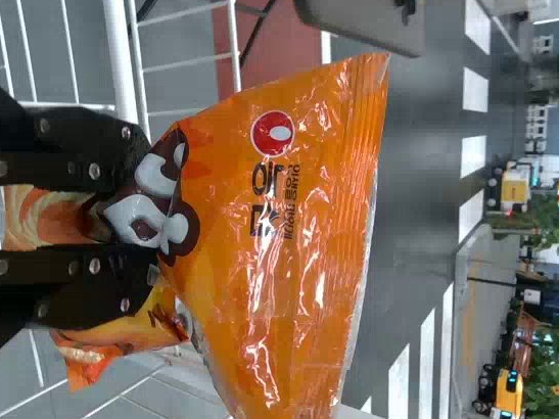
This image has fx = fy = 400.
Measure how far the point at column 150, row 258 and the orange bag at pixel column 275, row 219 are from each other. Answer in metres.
roughly 0.055 m
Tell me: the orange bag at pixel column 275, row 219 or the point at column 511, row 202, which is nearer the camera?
Pretty sure it's the orange bag at pixel column 275, row 219.
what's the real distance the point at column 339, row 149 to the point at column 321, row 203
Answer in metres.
Around 0.019 m.
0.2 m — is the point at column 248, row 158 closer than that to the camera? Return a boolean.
True
